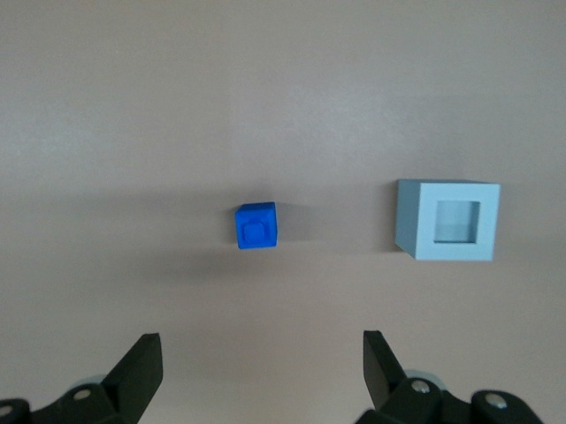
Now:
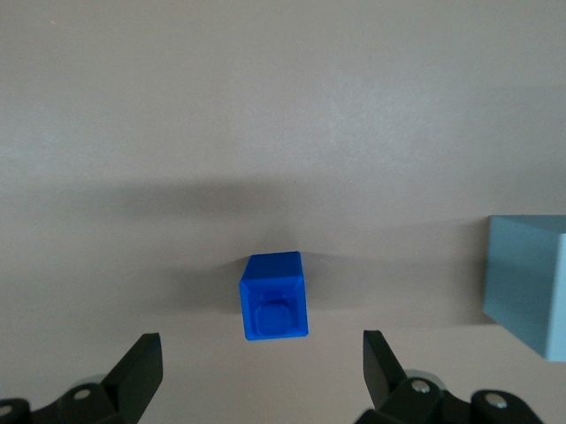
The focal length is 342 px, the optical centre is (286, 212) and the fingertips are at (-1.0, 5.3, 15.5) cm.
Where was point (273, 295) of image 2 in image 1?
[254, 220]
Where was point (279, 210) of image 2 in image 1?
[261, 174]
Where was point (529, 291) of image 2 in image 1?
[410, 221]
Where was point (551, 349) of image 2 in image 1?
[417, 252]
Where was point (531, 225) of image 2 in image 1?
[413, 182]
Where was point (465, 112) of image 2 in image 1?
[381, 112]
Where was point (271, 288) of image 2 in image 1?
[254, 216]
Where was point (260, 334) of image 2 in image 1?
[247, 244]
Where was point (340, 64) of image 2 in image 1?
[300, 79]
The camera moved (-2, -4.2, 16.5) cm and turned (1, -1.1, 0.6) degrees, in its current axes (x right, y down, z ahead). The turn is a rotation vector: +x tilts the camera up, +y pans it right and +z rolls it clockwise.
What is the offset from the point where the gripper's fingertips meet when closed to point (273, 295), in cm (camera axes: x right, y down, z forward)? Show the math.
Match in image 1: (254, 220)
Lens distortion: small
Without the rotation = (254, 220) rotated by (-1, 1.1, -0.6) degrees = (261, 226)
Shift in y = 226 - 295 = -69 px
Pixels from centre = 226 - 212 = 14 px
Depth = (focal length × move down - pixels from centre × move ahead) / shift = (342 × (-4.2) - 14 × 16.5) / (-69) = (-1436.4 - 231) / (-69) = -1667.4 / (-69) = 24.2 cm
Right of the camera = (x - centre x) × depth / focal length = (273 - 286) × 24.2 / 342 = -0.9 cm
Down from the camera = (y - centre y) × depth / focal length = (295 - 212) × 24.2 / 342 = 5.9 cm
From the fingertips = (right, down, depth) - fingertips = (-0.9, 5.9, 24.2) - (-1.0, 5.3, 15.5) = (0.1, 0.6, 8.7) cm
Would closing now pinch that exact spot? no
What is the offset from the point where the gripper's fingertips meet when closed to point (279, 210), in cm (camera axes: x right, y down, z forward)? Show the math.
Match in image 1: (261, 174)
Lens distortion: small
Without the rotation = (261, 174) rotated by (-1, 1.1, -0.6) degrees = (267, 180)
Shift in y = 180 - 210 = -30 px
Pixels from centre = 180 - 212 = -32 px
Depth = (focal length × move down - pixels from centre × move ahead) / shift = (342 × (-4.2) - (-32) × 16.5) / (-30) = (-1436.4 - (-528)) / (-30) = -908.4 / (-30) = 30.3 cm
Right of the camera = (x - centre x) × depth / focal length = (279 - 286) × 30.3 / 342 = -0.6 cm
Down from the camera = (y - centre y) × depth / focal length = (210 - 212) × 30.3 / 342 = -0.2 cm
From the fingertips = (right, down, depth) - fingertips = (-0.6, -0.2, 30.3) - (-1.0, 5.3, 15.5) = (0.4, -5.5, 14.8) cm
Would closing now pinch that exact spot? no
